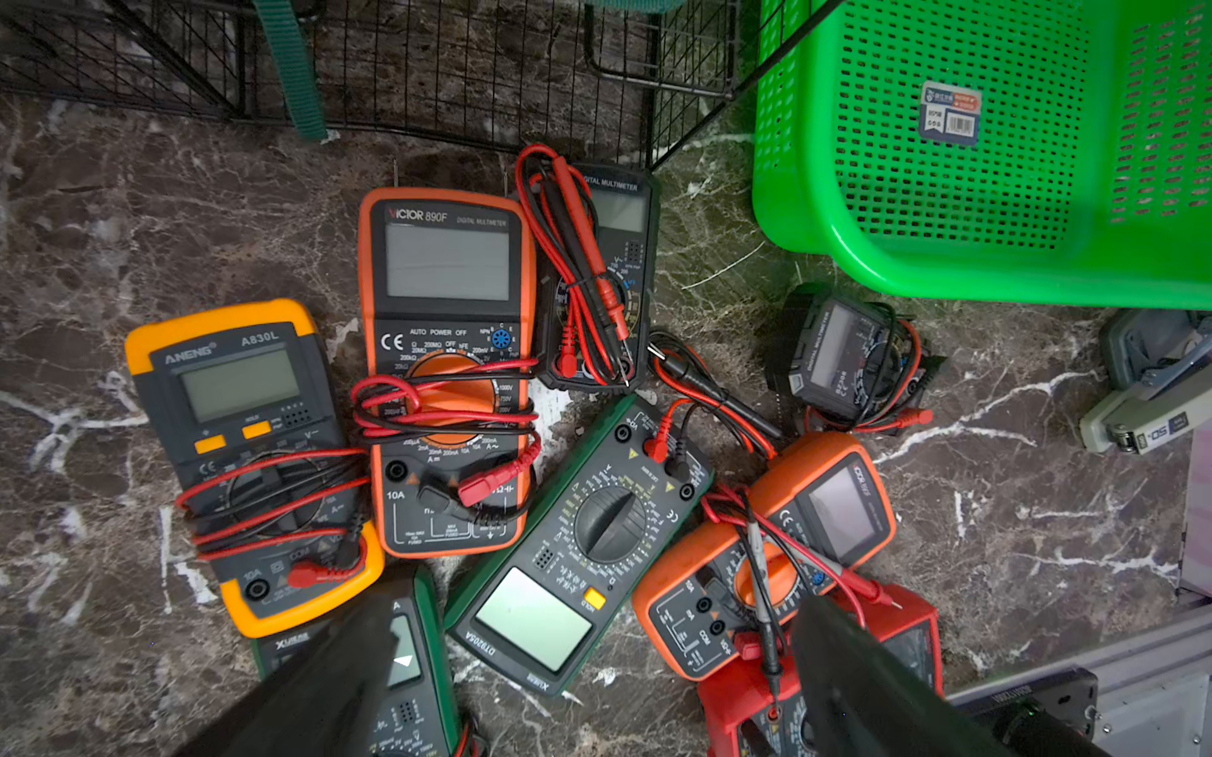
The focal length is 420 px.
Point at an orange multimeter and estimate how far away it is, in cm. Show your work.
Pixel: (444, 243)
Endpoints: (444, 190), (447, 554)
Apparent size = sqrt((447 - 444)^2 + (554 - 190)^2) = 364 px
Real size: about 16.9 cm
Depth = focal length * real size / apparent size = 420 * 16.9 / 364 = 19.5 cm
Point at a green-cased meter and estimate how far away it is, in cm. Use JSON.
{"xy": [532, 608], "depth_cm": 24.6}
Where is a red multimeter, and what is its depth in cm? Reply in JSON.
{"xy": [747, 729], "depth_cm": 25.1}
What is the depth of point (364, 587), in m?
0.212
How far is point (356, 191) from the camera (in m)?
0.228
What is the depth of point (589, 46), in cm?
16.1
